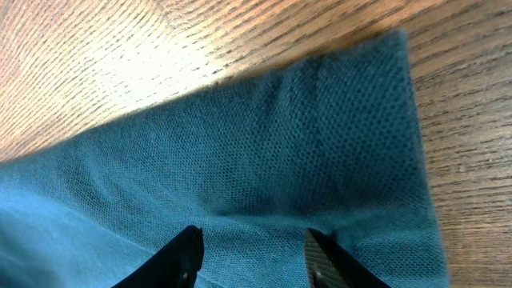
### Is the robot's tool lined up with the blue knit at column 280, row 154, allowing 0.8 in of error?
No.

